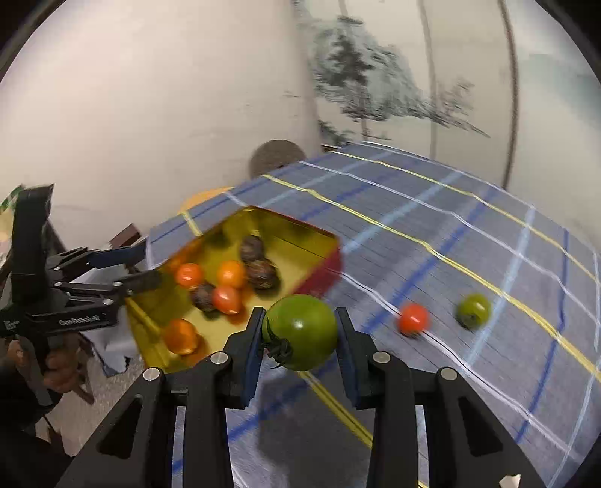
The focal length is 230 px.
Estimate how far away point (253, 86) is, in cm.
128.7
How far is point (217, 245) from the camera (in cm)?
32.9
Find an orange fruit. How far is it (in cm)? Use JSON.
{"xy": [230, 273], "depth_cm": 26.5}
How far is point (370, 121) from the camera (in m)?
1.186
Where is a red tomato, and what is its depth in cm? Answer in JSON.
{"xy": [226, 297], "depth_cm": 24.0}
